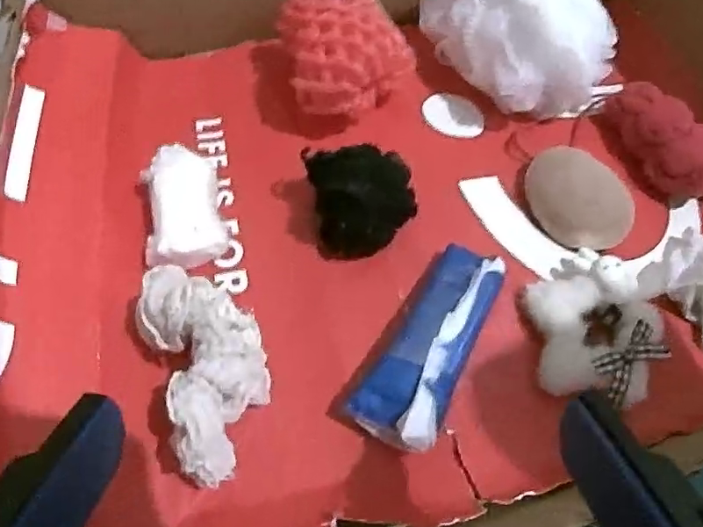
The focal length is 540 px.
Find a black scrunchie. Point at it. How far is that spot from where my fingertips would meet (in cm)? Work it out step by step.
Where the fingertips would meet: pixel (338, 384), depth ≈ 13.1 cm
Black scrunchie: pixel (362, 200), depth ≈ 18.9 cm
Forward = object depth - fingertip depth = 18.9 - 13.1 = 5.8 cm
Right of the fingertips ≈ 0.8 cm
Down from the fingertips ≈ -5.0 cm
Distance = sqrt(forward^2 + right^2 + down^2) = sqrt(5.8^2 + 0.8^2 + (-5.0)^2) = 7.7 cm
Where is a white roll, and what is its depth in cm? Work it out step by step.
Position in the image: (183, 207)
Edge pixels: (150, 208), (217, 203)
Span in pixels = sqrt((217 - 150)^2 + (208 - 203)^2) = 67 px
True span ≈ 2.6 cm
Distance = focal length * true span / span in pixels = 540 * 2.6 / 67 = 21.0 cm
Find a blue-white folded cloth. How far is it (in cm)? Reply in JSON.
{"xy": [425, 345], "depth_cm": 17.2}
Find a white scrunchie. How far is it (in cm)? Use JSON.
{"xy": [204, 361], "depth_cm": 15.0}
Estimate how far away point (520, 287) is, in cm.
20.5
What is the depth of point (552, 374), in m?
0.18
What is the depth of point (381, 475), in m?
0.16
